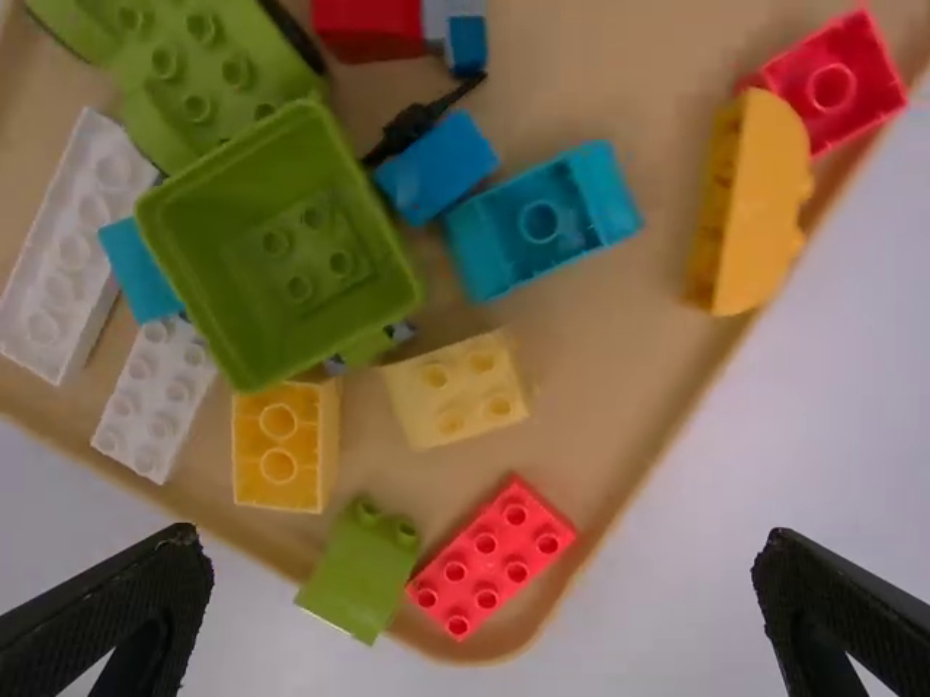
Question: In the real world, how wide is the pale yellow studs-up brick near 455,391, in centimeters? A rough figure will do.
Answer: 3 cm

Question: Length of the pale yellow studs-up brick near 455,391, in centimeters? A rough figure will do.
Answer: 5 cm

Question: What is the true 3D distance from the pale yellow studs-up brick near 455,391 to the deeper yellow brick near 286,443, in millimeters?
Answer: 63 mm

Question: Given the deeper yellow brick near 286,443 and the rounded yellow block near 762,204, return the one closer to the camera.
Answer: The rounded yellow block

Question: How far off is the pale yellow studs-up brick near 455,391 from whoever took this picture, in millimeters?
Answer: 191 mm

